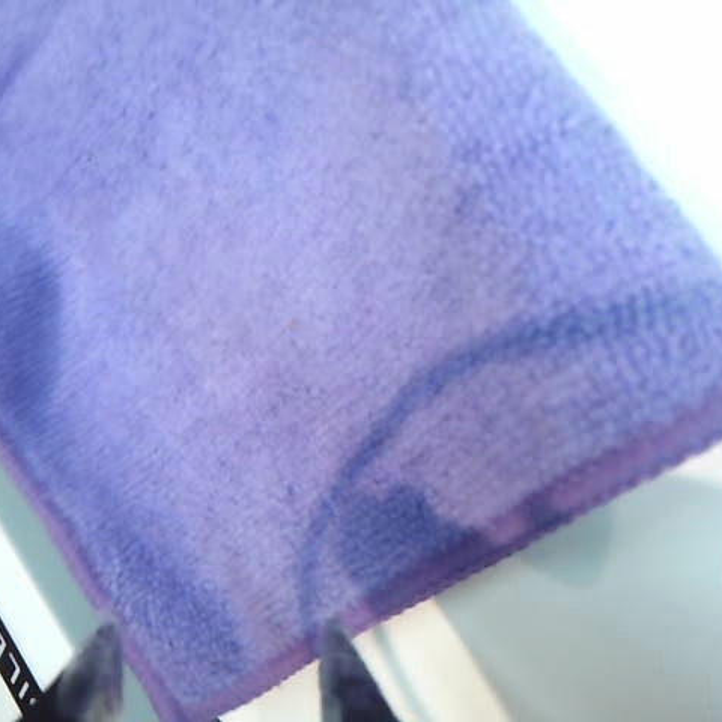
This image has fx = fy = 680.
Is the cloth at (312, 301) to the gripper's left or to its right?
right
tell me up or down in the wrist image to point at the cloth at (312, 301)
up
